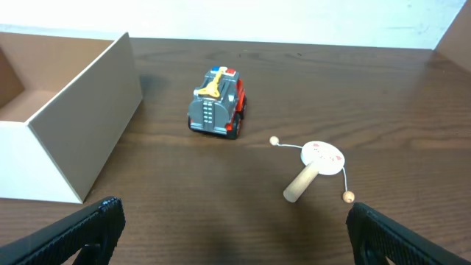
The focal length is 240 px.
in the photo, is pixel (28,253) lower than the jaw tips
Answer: yes
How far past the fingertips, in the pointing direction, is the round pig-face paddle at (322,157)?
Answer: 16.7 centimeters
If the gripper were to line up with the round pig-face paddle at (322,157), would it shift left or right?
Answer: right
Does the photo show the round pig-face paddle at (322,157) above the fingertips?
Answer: yes
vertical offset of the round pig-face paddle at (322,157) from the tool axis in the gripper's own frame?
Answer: down 7.1 centimeters
